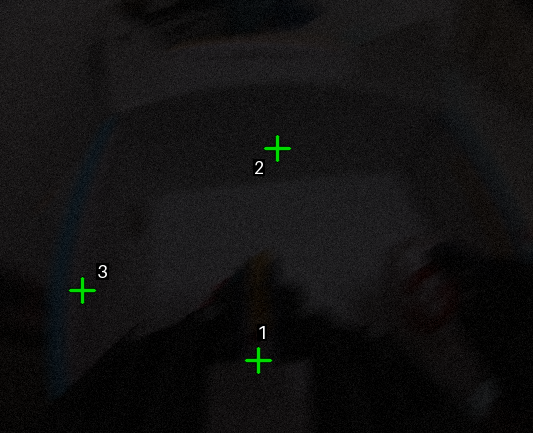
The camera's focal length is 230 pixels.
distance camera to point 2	215 mm
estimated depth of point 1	162 mm
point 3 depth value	91 mm
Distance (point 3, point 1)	146 mm
